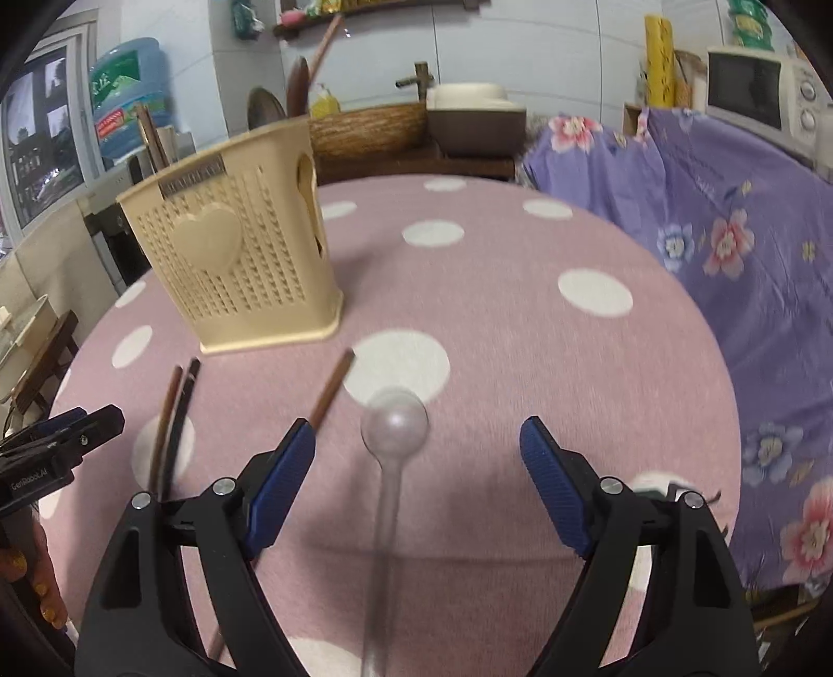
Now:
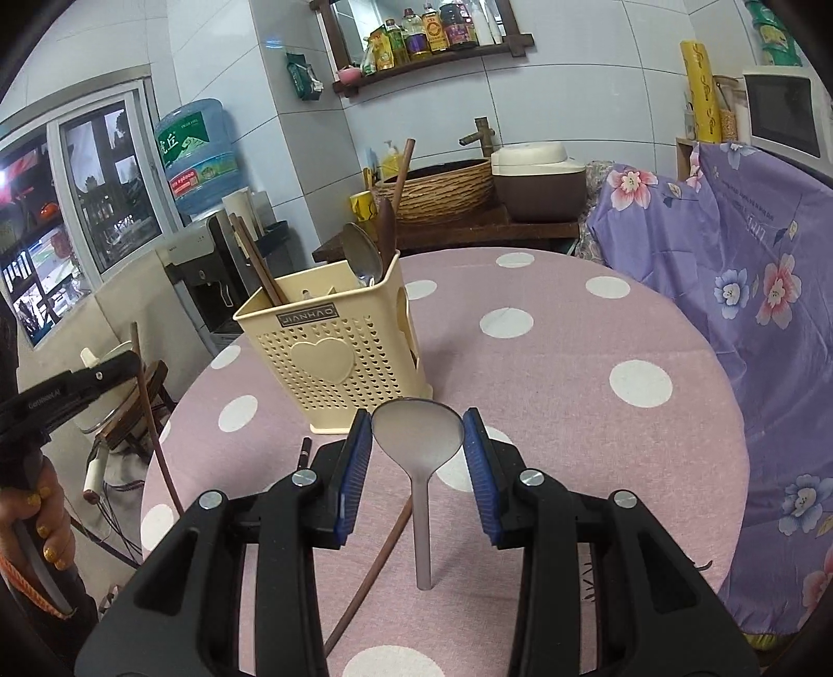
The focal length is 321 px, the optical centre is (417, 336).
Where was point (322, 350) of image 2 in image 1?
[206, 225]
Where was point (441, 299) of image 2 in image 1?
[361, 217]
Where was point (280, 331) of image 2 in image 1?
[161, 207]
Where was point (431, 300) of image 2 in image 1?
[350, 218]
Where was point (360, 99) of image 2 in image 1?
[298, 42]
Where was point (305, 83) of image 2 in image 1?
[246, 21]
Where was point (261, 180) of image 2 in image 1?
[187, 121]
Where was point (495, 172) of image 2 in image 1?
[430, 107]
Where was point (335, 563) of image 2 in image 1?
hidden
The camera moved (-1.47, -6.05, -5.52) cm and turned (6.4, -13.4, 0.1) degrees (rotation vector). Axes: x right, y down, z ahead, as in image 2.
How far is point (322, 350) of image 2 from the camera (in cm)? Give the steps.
Match in image 1: (206, 225)
Lens distortion: too large to triangulate
Estimated depth ≈ 24.8 cm
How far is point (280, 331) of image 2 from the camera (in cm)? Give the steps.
Match in image 1: (161, 207)
Lens distortion: too large to triangulate
Estimated depth ≈ 24.1 cm
